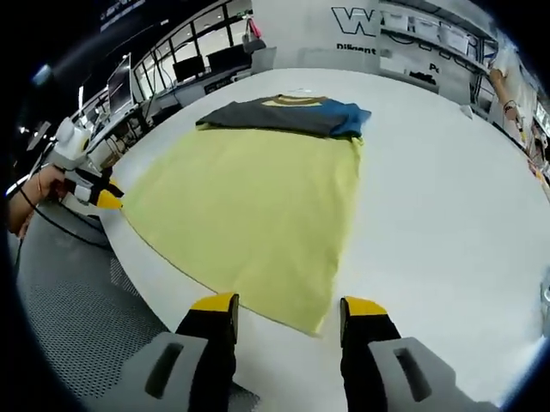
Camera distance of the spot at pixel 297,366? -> It's 105 mm away.
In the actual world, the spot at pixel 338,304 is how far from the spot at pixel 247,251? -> Just about 104 mm.
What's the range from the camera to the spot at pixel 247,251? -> Depth: 183 mm.
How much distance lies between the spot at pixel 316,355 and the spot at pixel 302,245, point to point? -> I get 108 mm.
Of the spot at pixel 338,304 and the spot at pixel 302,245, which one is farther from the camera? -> The spot at pixel 302,245 is more distant.
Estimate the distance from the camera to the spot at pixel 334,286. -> Estimated at 150 mm.
